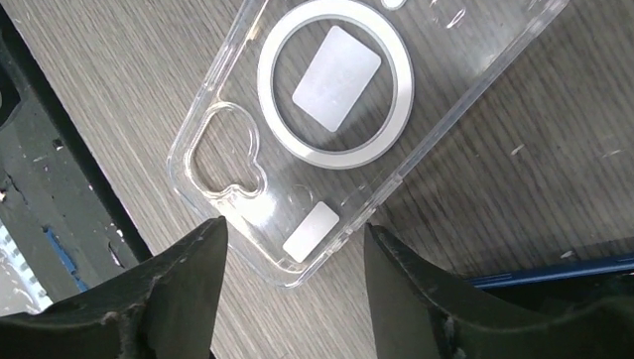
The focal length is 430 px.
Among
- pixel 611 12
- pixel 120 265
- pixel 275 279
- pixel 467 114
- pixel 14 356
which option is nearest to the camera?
pixel 14 356

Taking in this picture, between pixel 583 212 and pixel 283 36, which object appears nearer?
pixel 583 212

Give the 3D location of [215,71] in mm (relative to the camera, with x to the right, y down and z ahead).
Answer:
(-39, -41, 164)

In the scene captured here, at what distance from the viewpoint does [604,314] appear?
0.039 meters

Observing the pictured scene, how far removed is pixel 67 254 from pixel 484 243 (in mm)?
234

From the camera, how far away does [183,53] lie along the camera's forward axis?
168 millimetres

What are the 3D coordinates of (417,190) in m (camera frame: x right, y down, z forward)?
(0.033, 0.004, 0.143)

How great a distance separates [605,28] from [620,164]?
35 millimetres

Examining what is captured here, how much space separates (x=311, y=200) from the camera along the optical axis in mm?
163

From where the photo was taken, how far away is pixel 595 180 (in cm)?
11.9

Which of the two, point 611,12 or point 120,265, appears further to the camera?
point 120,265

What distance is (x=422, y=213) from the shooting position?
0.474ft

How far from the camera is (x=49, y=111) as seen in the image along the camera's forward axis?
222 millimetres

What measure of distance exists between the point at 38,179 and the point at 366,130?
0.203 meters

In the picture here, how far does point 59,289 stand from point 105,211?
8.5 cm

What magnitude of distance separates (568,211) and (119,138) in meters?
0.185

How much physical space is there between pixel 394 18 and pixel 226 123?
0.076 meters

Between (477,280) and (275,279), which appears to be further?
(275,279)

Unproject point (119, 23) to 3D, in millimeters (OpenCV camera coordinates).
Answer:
(-84, -66, 179)

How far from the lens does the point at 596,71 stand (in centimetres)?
11.1

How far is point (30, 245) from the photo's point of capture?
0.265 m

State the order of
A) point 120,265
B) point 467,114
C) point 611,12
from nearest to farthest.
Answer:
1. point 611,12
2. point 467,114
3. point 120,265

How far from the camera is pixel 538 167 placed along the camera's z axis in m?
0.124
